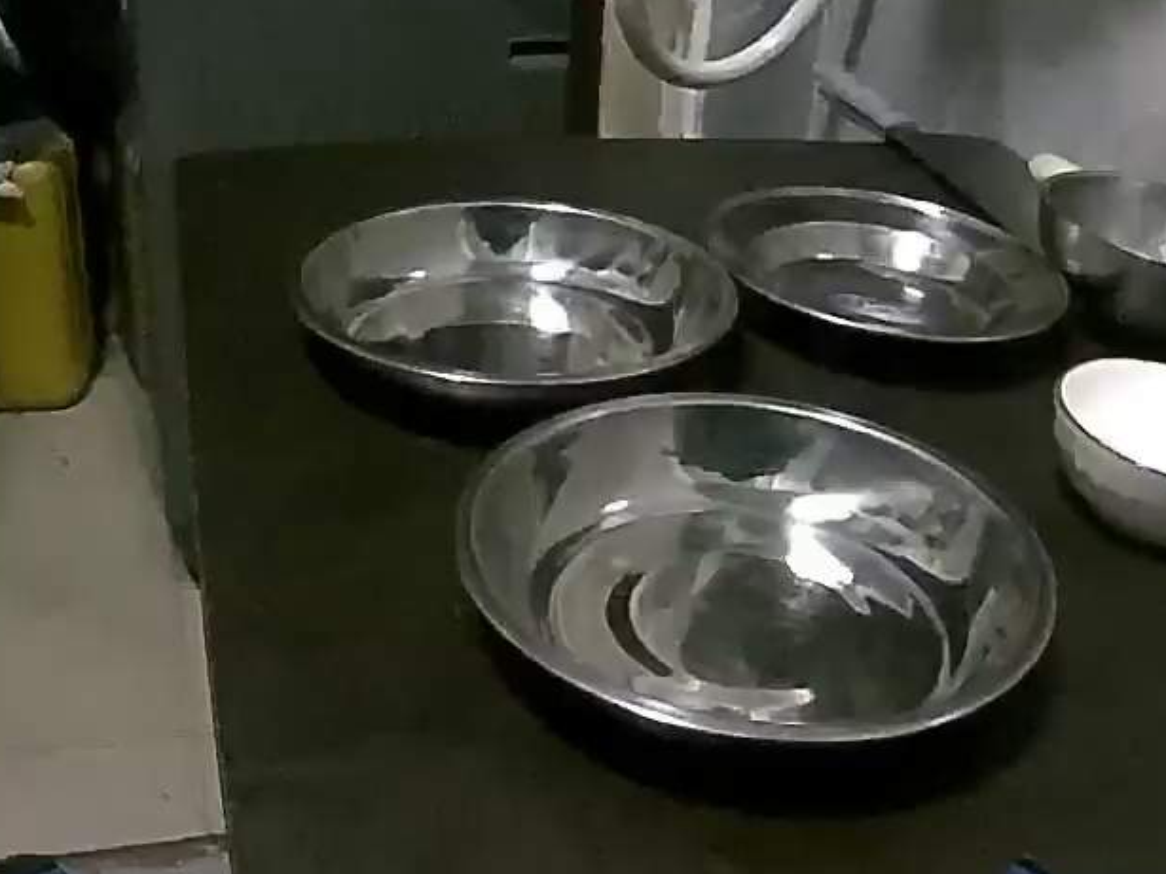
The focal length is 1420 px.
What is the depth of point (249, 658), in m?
0.38
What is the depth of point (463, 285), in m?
0.57
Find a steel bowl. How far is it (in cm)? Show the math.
Pixel: (736, 567)
Edge pixels: (460, 541), (1054, 601)
Size in pixels = sqrt((1054 - 460)**2 + (601 - 541)**2) = 597 px
True size ~ 16.5 cm
Distance from the camera = focal length * true size / size in pixels = 1420 * 16.5 / 597 = 39.2 cm
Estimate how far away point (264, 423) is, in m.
0.49
